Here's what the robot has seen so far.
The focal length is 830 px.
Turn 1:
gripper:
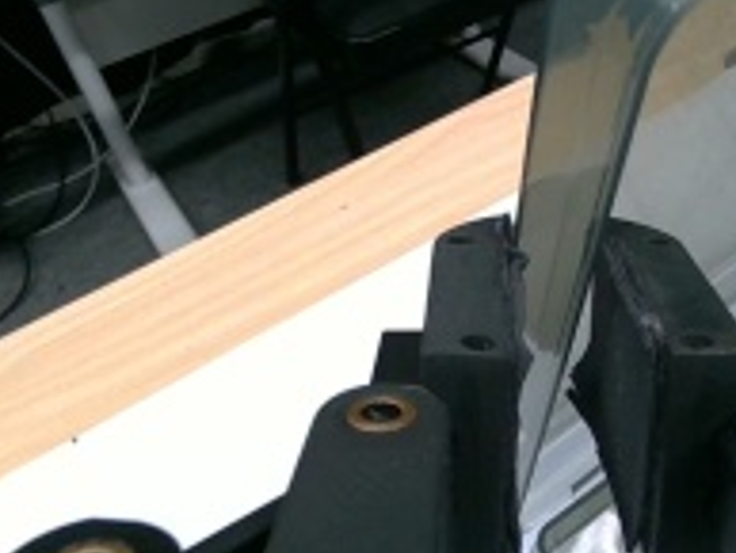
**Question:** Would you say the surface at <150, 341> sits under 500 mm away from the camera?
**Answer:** yes

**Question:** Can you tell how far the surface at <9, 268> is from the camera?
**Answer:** 1547 mm

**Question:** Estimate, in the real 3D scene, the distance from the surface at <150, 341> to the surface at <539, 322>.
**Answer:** 253 mm

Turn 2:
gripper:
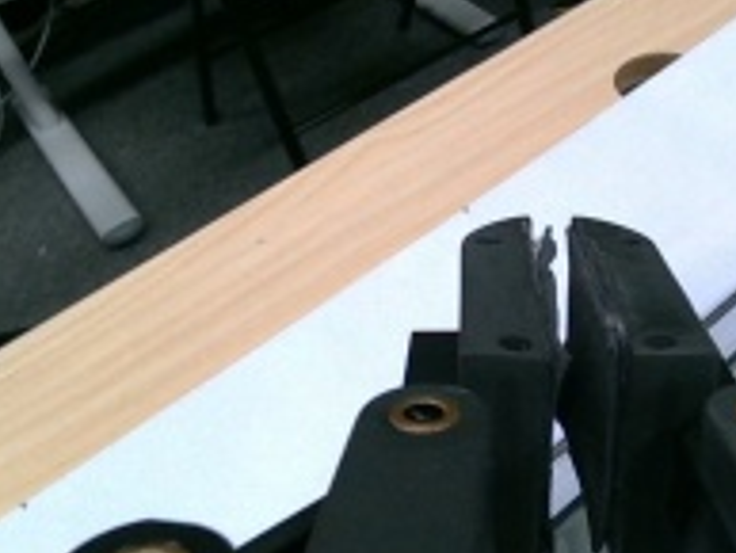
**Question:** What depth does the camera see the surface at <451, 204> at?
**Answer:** 389 mm

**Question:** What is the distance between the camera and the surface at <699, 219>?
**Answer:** 321 mm

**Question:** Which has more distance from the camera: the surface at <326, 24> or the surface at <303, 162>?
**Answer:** the surface at <326, 24>

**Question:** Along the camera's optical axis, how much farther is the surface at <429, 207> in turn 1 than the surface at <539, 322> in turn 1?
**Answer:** 255 mm

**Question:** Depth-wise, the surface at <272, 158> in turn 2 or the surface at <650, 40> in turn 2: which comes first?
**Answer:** the surface at <650, 40> in turn 2

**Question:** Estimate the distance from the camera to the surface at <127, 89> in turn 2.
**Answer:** 1681 mm

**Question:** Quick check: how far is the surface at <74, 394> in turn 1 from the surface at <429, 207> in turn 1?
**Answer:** 156 mm

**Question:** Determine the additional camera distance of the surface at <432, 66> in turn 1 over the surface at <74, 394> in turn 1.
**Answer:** 1510 mm

